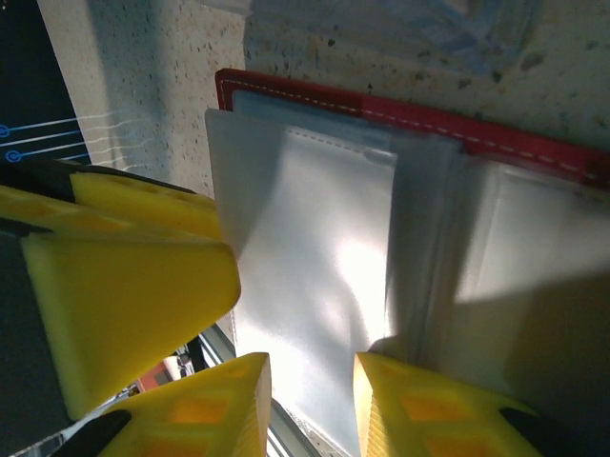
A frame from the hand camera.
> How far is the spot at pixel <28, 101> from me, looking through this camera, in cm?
~49.6 centimeters
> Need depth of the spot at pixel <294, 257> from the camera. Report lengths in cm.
~10.2 centimeters
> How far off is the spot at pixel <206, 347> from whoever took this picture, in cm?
~28.5 centimeters
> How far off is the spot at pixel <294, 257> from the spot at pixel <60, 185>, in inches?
~3.1 inches
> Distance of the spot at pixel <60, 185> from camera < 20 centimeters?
yes
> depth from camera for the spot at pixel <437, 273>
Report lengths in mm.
~71 millimeters
